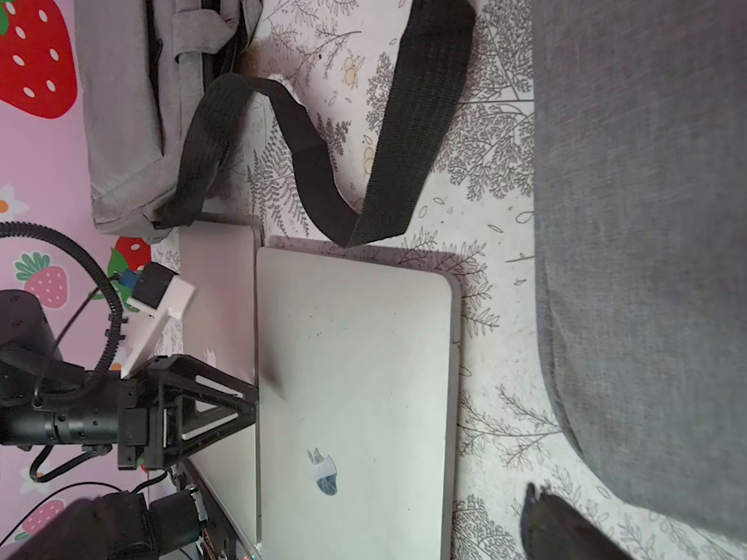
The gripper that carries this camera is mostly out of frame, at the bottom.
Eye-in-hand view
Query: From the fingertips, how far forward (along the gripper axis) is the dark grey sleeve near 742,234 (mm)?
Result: 47 mm
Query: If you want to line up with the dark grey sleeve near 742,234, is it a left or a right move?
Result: right
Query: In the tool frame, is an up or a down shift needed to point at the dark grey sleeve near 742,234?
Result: up
